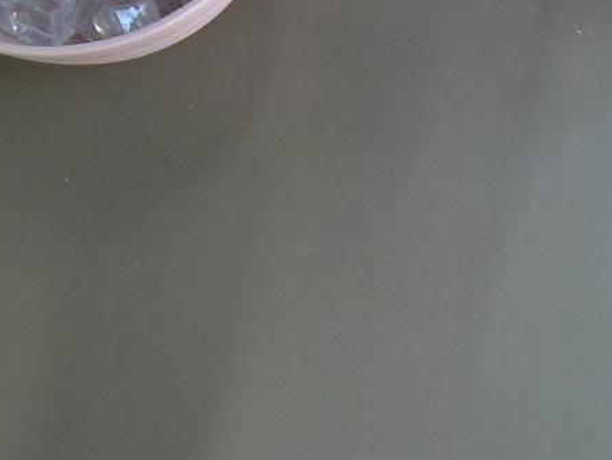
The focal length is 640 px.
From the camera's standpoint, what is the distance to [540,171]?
34.0cm

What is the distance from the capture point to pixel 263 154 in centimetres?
34.1

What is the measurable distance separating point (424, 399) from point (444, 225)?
9.3 cm

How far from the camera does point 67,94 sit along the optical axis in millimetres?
342

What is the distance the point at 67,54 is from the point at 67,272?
4.82 inches

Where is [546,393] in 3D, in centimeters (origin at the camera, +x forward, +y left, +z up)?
(33.7, -12.8, -8.7)

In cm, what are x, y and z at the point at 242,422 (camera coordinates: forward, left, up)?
(33.8, 3.3, -10.1)

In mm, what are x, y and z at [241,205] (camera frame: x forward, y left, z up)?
(341, 34, 13)

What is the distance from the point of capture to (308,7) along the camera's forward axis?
1.124ft

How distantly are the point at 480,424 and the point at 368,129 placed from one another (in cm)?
16.8

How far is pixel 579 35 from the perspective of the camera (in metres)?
0.342

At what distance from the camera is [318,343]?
1.112 feet

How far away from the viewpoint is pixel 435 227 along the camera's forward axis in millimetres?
340

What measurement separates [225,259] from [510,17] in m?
0.201

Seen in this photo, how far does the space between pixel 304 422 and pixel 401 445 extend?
0.052 m

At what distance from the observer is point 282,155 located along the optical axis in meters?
0.341

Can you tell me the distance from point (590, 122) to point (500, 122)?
49mm

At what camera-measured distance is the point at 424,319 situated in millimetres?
339
